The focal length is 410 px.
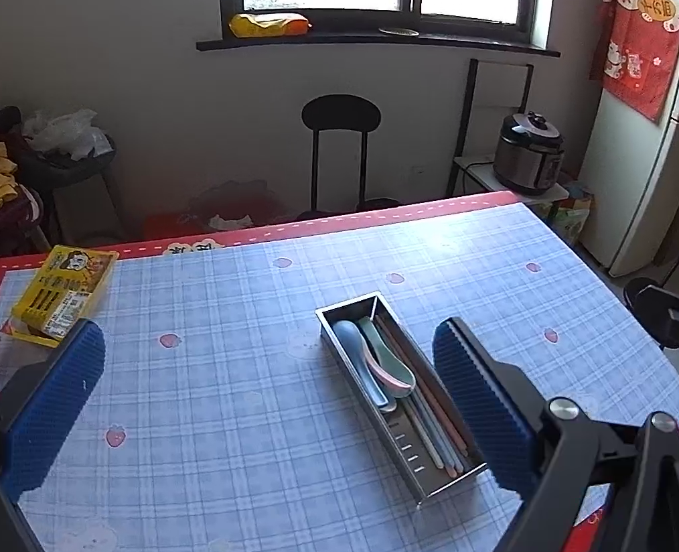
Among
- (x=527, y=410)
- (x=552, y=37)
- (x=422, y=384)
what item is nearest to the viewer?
(x=527, y=410)

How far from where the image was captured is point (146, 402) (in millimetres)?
451

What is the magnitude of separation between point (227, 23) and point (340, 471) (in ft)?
4.102

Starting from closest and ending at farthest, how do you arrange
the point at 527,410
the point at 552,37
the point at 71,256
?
the point at 527,410, the point at 71,256, the point at 552,37

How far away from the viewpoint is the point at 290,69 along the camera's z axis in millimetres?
1219

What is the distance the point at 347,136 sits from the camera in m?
1.419

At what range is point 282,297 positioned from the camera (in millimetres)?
610

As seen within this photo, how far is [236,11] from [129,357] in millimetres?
1144

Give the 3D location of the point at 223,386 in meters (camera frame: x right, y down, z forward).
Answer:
(-0.138, 0.141, 0.485)

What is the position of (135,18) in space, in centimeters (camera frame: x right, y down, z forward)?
(-58.9, -75.6, 93.6)

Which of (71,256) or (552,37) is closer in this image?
(71,256)

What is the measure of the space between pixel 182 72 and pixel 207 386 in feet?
3.411

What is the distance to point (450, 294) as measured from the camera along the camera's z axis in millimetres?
642

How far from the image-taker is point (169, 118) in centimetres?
117.8

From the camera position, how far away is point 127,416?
430 mm

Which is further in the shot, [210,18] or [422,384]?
[210,18]

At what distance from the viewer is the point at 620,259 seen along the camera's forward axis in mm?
1750

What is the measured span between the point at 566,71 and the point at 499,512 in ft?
6.496

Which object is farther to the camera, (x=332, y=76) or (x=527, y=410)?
(x=332, y=76)

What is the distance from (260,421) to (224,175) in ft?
3.640

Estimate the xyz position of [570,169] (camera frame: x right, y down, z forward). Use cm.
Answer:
(134.6, -53.8, 203.5)

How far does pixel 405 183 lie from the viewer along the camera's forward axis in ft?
5.641

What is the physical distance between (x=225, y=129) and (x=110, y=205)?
492 millimetres
